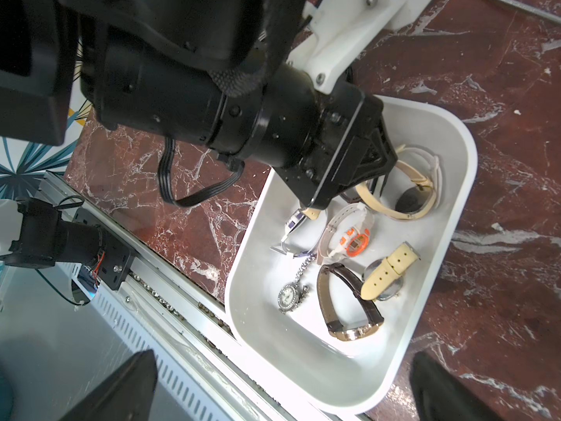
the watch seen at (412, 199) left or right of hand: Right
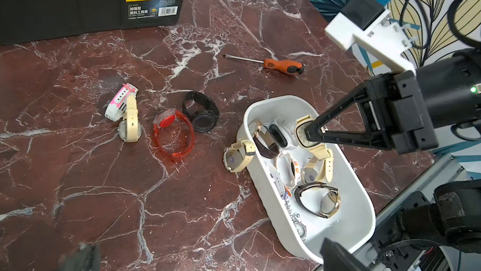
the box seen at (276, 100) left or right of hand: Right
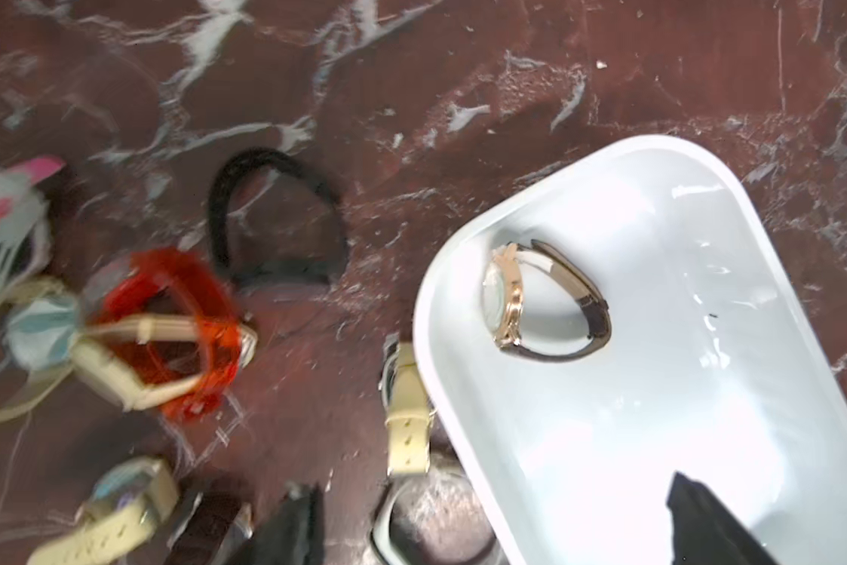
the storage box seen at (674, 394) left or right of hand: Right
